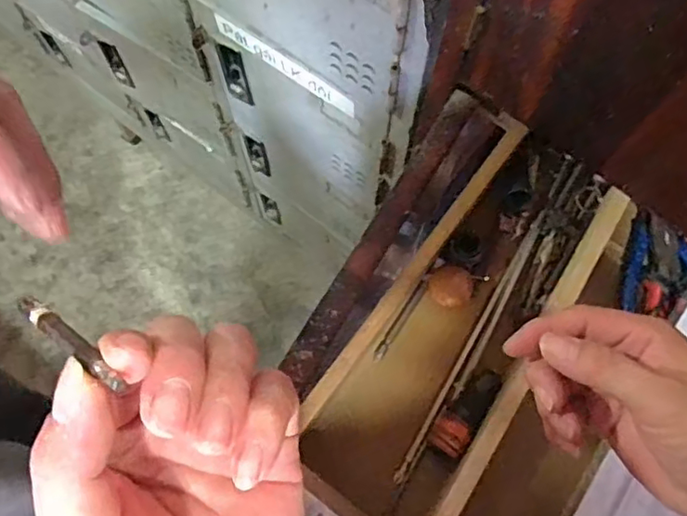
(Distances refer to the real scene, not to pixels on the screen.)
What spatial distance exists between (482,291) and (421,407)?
10.4 centimetres

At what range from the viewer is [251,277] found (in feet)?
4.624

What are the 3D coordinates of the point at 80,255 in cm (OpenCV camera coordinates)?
(-62.4, -0.5, 144.2)

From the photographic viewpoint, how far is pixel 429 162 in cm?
46.6

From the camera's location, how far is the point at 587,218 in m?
0.498

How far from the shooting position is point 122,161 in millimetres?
1505

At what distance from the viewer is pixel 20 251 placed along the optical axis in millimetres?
1462

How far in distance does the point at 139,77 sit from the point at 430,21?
0.689 metres

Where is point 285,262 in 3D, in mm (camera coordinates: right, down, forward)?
(-133, 10, 1400)

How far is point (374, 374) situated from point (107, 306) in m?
1.098

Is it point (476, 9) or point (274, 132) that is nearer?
point (476, 9)

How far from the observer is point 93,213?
148.4cm

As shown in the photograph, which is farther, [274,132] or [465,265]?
[274,132]

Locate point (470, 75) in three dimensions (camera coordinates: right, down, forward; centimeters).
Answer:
(9.6, -13.9, 46.3)

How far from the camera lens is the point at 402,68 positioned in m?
0.522

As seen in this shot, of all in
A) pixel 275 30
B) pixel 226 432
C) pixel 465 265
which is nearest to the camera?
pixel 226 432

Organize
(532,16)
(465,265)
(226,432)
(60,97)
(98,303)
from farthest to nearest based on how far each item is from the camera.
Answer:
(60,97) > (98,303) > (465,265) > (532,16) > (226,432)

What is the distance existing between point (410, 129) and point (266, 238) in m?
0.854

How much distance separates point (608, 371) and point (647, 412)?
0.025m

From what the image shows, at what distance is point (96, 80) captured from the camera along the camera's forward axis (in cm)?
128.9

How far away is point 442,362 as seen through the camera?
0.474m

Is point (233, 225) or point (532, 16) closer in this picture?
point (532, 16)

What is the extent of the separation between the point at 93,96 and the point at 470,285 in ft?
3.837
